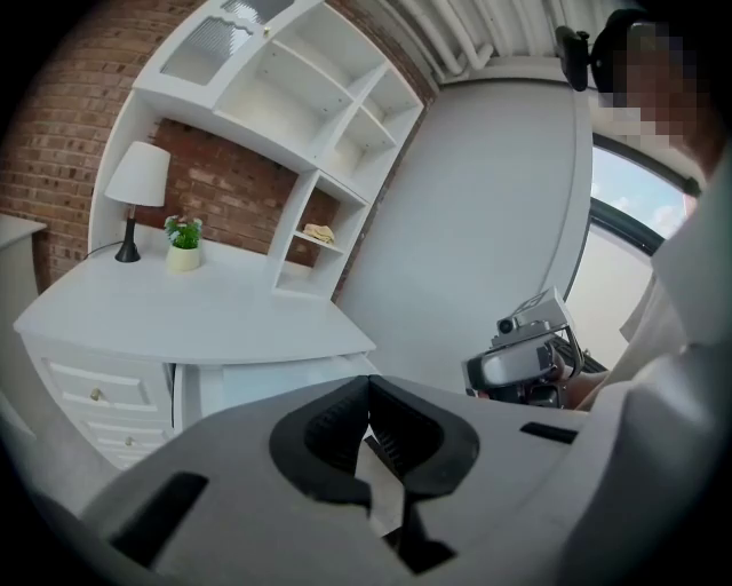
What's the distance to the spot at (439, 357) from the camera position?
It's 771 millimetres away.

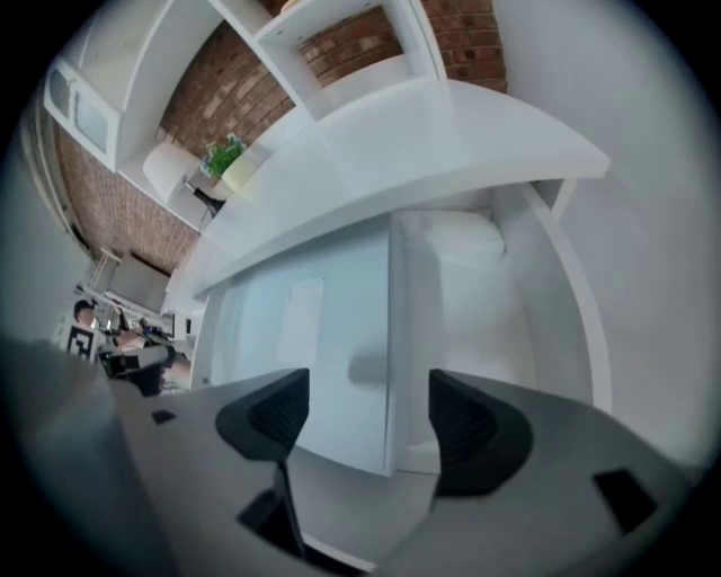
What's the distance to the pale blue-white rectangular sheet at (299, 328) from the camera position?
It's 162 millimetres away.

